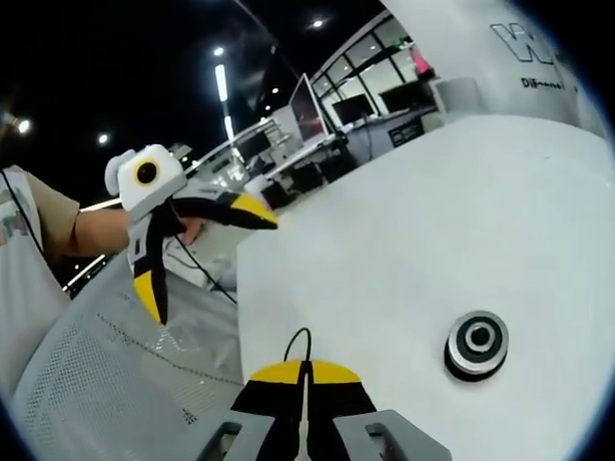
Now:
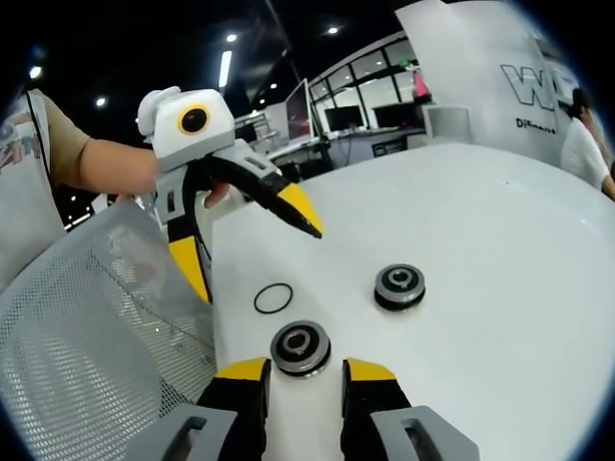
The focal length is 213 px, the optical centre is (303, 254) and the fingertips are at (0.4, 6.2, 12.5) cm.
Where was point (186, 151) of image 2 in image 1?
[147, 201]
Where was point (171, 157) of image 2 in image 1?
[136, 209]
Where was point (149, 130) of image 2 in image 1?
[116, 191]
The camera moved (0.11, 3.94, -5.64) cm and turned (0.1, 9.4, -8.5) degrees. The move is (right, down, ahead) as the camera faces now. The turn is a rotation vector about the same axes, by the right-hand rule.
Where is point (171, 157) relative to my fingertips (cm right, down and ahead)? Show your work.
Same point in image 1: (136, 209)
Lens distortion: significant, but it mostly cancels in the depth
Without the rotation = (136, 209) rotated by (-0.1, -9.4, 8.5) degrees = (81, 171)
Disparity in x = 81 − 171 = -90 px
Pixels from centre = 81 − 303 = -222 px
Depth = (focal length × move right − pixels from centre × move ahead) ÷ disparity = (213 × 0.11 − (-222) × (-5.64)) ÷ (-90) = (23.43 − 1252.08) ÷ (-90) = -1228.65 ÷ (-90) = 13.7 cm
Right of the camera ≈ -10.8 cm
Down from the camera ≈ -8.0 cm
Offset = (right, down, depth) − fingertips = (-10.8, -8.0, 13.7) − (0.4, 6.2, 12.5) = (-11.2, -14.2, 1.2) cm
Between the fingers? no
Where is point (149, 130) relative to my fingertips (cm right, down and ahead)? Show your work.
Same point in image 1: (116, 191)
Lens distortion: too large to triangulate
Estimated depth ≈ 13.8 cm
Right of the camera ≈ -14.8 cm
Down from the camera ≈ -12.0 cm
Offset = (right, down, depth) − fingertips = (-14.8, -12.0, 13.8) − (0.4, 6.2, 12.5) = (-15.2, -18.2, 1.3) cm
Between the fingers? no
